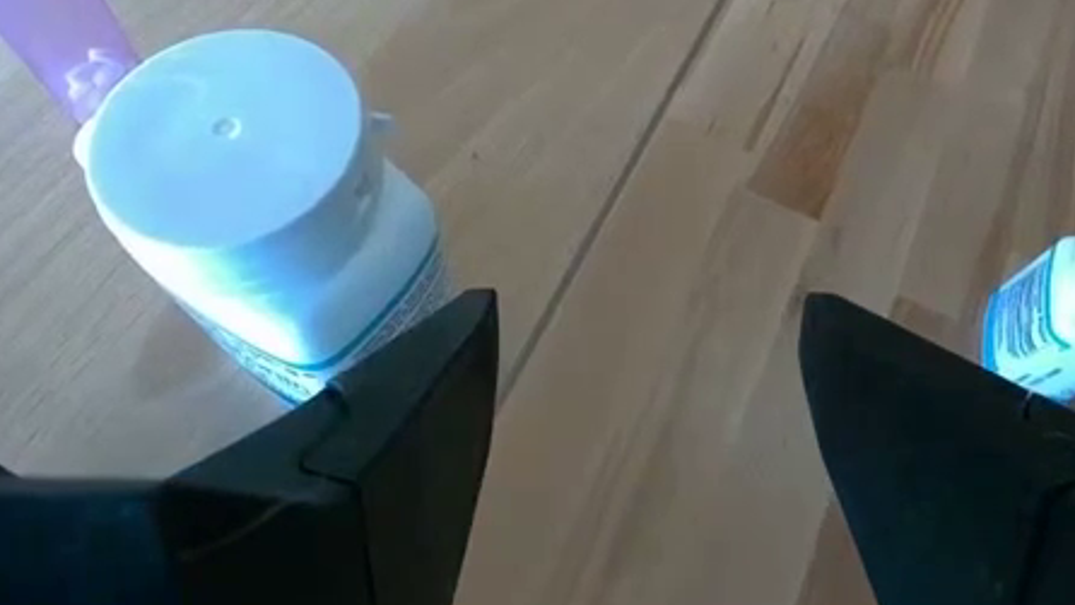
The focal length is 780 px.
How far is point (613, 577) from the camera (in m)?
0.296
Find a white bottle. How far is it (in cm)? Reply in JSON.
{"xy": [251, 213], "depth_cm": 10.6}
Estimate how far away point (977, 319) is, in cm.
35.9
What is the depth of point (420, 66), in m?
0.226
